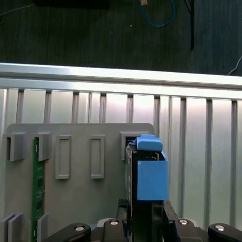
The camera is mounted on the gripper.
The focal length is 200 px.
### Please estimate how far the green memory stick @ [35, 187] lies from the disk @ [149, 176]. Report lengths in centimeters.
18.9

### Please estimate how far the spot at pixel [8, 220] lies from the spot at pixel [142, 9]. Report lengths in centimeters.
125.4

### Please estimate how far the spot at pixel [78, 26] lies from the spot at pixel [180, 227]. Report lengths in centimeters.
126.2

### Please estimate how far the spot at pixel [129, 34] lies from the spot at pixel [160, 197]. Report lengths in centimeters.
118.7

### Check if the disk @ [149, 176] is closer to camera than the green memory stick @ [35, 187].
yes

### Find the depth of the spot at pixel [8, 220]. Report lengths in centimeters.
26.0

